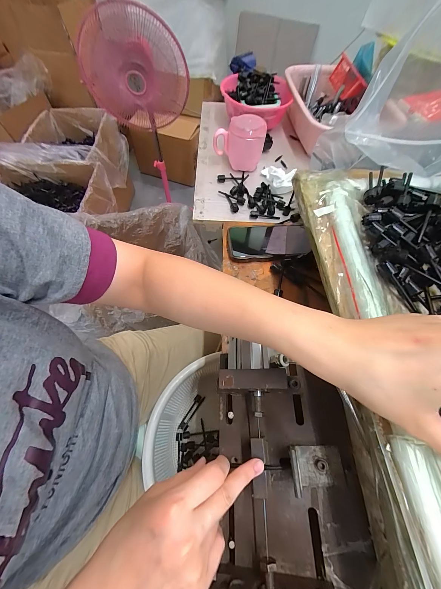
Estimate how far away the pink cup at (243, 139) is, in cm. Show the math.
Endpoints: (242, 114), (242, 172)
Actual size ~ 13.1 cm
Size in the image = 172 - 114 = 58 px
Focal length ~ 230 px
Distance from the camera = focal length * actual size / size in the image = 230 * 13.1 / 58 = 51.9 cm
